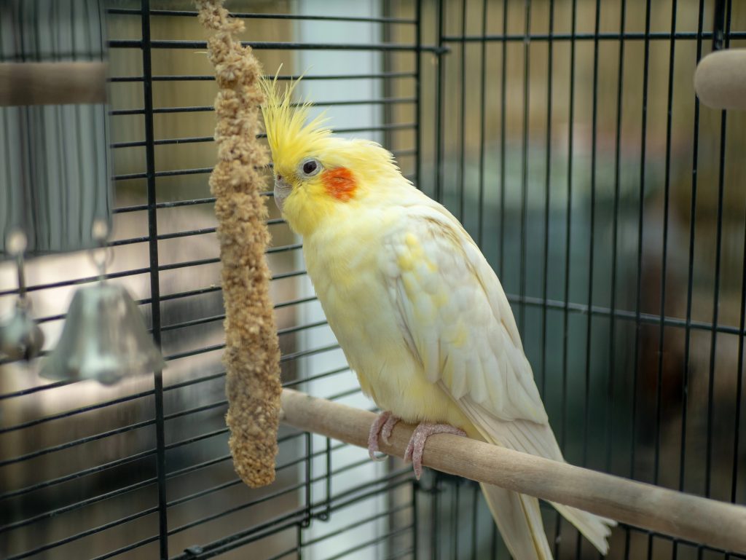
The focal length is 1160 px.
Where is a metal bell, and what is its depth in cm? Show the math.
Location: (103, 338)
Endpoints: (41, 370), (142, 319)
Size in the image = √((142 - 41)² + (370 - 319)²) = 113 px
Actual size ≈ 3.6 cm
Distance = focal length × actual size / size in the image = 1160 × 3.6 / 113 = 37.0 cm
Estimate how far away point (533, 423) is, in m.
0.495
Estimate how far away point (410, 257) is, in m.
0.469
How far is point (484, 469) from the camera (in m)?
0.461
